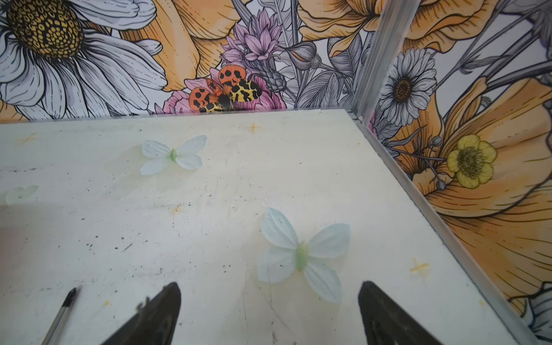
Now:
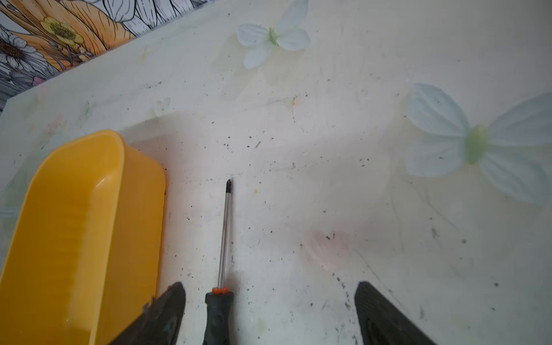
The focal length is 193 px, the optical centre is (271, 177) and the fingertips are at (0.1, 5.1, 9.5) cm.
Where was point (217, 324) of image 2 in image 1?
out of view
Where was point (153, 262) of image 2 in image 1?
out of view
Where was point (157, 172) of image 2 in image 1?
out of view
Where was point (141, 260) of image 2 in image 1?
out of view
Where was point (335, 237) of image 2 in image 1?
out of view
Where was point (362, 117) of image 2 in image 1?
[230, 228]
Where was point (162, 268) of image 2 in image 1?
out of view
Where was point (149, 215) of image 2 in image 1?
out of view
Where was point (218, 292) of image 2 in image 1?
out of view
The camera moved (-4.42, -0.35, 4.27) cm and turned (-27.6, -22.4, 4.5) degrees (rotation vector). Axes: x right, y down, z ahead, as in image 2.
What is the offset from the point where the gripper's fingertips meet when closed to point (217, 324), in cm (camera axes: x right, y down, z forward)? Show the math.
Match in image 1: out of view, so can't triangulate
Estimated depth ≈ 16.6 cm
Right of the camera ≈ -4.7 cm
Down from the camera ≈ 11.8 cm
Offset = (right, down, depth) − fingertips = (-4.7, 11.8, 16.6) − (0.1, 5.1, 9.5) = (-4.8, 6.7, 7.1) cm
Between the fingers? no
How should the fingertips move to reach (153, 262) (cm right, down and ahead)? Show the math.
Match in image 1: out of view, so can't triangulate
Estimated depth ≈ 20.4 cm
Right of the camera ≈ -12.5 cm
Down from the camera ≈ 8.4 cm
Offset = (right, down, depth) − fingertips = (-12.5, 8.4, 20.4) − (0.1, 5.1, 9.5) = (-12.6, 3.3, 10.9) cm
Between the fingers? no
